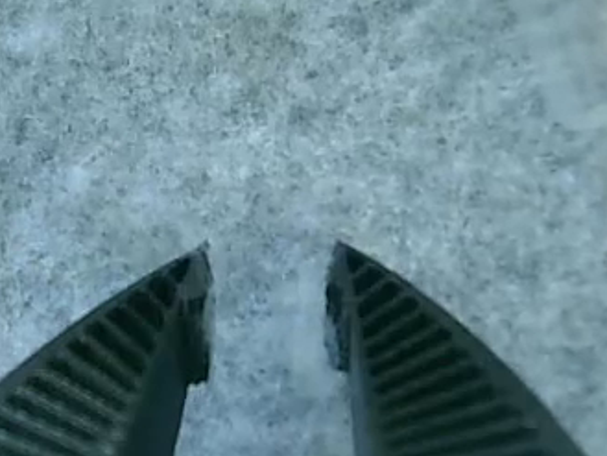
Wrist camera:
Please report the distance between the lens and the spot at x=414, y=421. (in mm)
It's 95 millimeters away.
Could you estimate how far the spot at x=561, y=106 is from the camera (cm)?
The camera is 11.9 centimeters from the spot at x=561, y=106.
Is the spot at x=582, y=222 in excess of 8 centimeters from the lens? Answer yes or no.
yes
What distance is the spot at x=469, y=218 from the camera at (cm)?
12.5 centimeters.
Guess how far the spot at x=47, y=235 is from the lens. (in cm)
Looks like 14.6 centimeters.
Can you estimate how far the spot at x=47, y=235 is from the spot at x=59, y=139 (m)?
It's about 0.017 meters.
